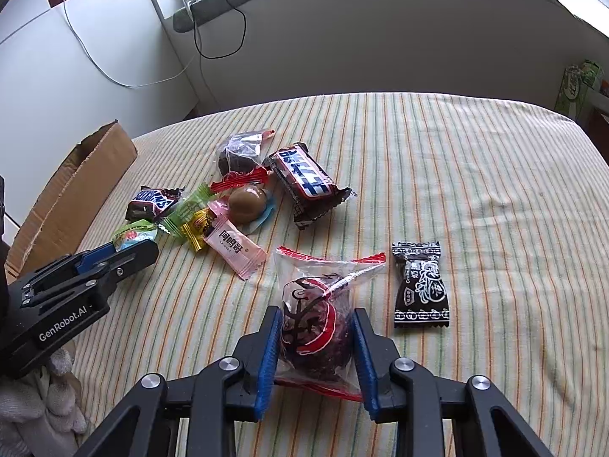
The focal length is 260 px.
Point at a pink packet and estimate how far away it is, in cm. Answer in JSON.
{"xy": [235, 247], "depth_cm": 16.4}
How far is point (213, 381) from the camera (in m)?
0.07
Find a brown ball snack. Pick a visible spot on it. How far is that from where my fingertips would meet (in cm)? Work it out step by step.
Where the fingertips would meet: pixel (315, 321), depth ≈ 12.9 cm
Brown ball snack: pixel (245, 203), depth ≈ 17.5 cm
Ahead = object depth − fingertip depth = 17.5 − 12.9 = 4.6 cm
Right of the fingertips ≈ -4.7 cm
Down from the fingertips ≈ -6.8 cm
Total distance = √(ahead² + right² + down²) = √(4.6² + (-4.7)² + (-6.8)²) = 9.5 cm
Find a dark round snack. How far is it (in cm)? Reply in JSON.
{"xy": [315, 320], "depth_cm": 9.9}
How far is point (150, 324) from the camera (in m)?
0.15
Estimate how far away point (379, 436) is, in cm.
9.6
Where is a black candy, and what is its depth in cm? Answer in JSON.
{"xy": [419, 286], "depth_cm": 12.4}
